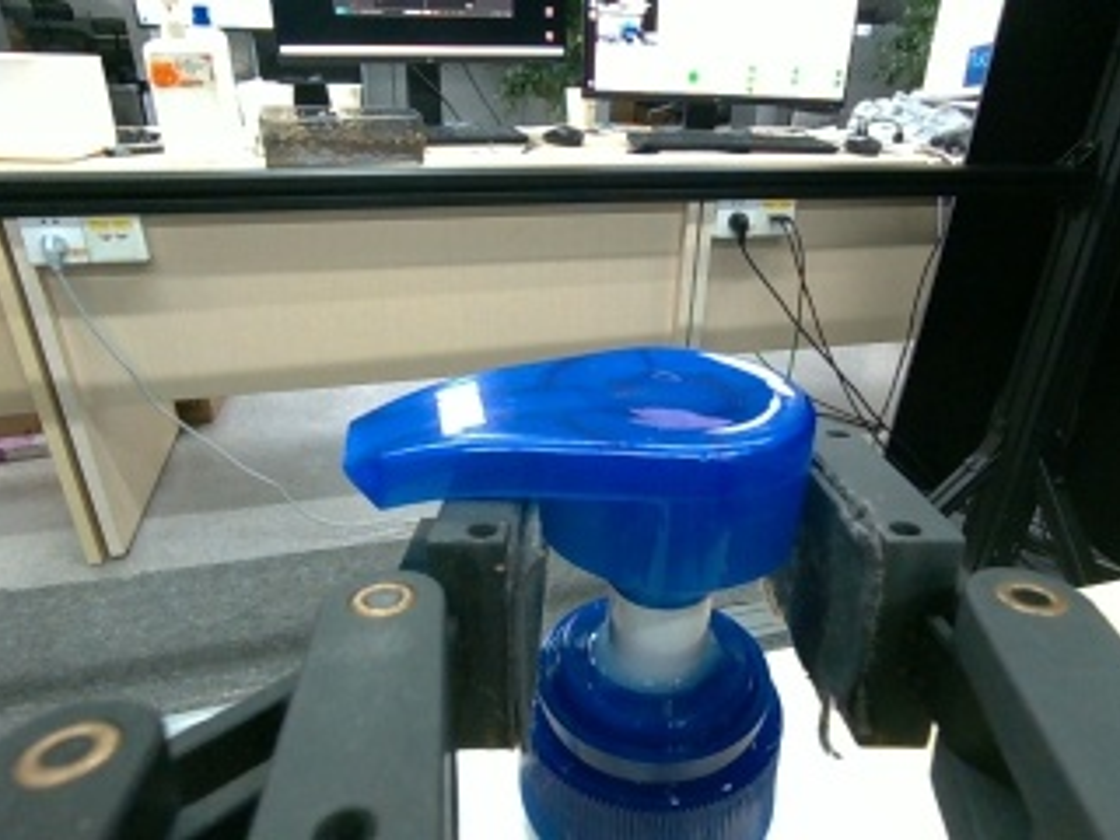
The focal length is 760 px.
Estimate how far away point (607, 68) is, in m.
1.590
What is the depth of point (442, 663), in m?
0.063
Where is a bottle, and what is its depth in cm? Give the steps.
Location: (187, 61)
Edge pixels: (150, 93), (233, 77)
Span in the image = sqrt((233 - 150)^2 + (93 - 77)^2) = 85 px
True span: about 12.3 cm
Distance from the camera = focal length * true span / span in the image = 760 * 12.3 / 85 = 110.0 cm
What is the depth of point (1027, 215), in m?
1.181
